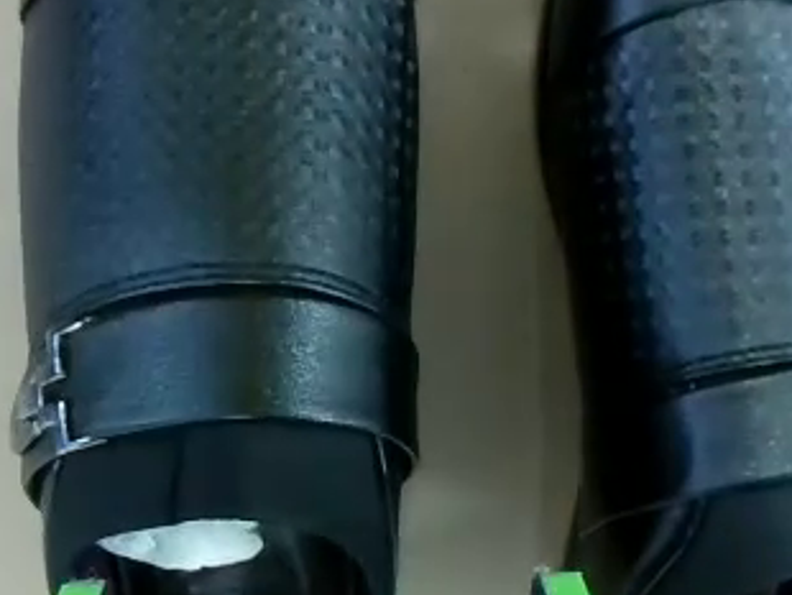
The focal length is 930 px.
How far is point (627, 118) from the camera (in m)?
0.177
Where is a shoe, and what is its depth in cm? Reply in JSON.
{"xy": [213, 422], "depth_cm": 15.0}
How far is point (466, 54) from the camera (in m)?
0.214
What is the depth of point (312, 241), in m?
0.161
